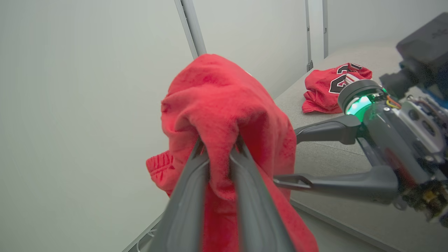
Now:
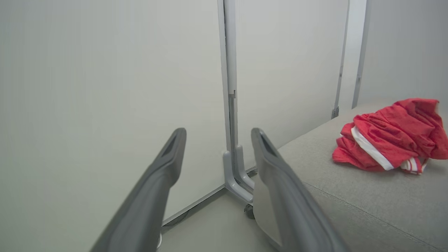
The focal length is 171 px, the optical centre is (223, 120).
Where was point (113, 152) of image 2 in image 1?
[113, 153]
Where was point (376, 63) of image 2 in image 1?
[338, 11]
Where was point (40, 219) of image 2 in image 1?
[68, 226]
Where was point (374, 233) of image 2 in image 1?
[340, 161]
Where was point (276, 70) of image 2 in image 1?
[244, 40]
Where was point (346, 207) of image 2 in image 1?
[317, 146]
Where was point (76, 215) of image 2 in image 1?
[98, 215]
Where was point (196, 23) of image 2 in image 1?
[154, 13]
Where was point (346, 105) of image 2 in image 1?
[318, 56]
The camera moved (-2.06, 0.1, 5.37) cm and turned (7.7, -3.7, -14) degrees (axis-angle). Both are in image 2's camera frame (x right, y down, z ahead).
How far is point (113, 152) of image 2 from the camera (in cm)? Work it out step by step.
In image 1: (113, 153)
Lens distortion: small
With the camera's turn undone = (113, 153) rotated by (-7.7, 3.7, 14) degrees = (118, 149)
Parallax in x = 118 − 113 = 5 px, too small to triangulate
Depth ≈ 48.4 cm
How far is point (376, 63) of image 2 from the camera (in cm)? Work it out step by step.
In image 1: (338, 11)
Lens distortion: too large to triangulate
Depth ≈ 119.4 cm
